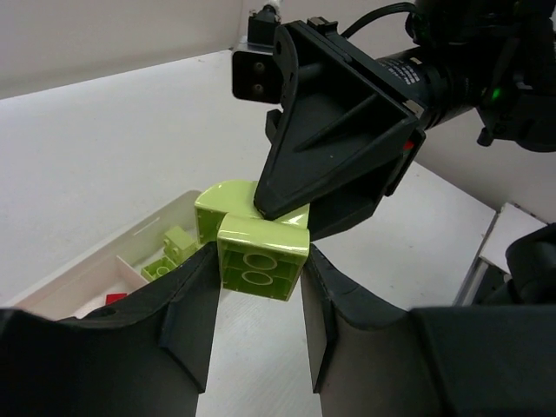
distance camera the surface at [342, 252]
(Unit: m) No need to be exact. about 0.46m
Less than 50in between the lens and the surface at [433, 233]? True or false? true
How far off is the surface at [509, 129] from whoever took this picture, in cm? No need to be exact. about 22cm
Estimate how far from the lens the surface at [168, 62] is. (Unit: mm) about 742mm
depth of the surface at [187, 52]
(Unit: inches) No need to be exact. about 30in
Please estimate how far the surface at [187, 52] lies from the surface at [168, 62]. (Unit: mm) about 53mm
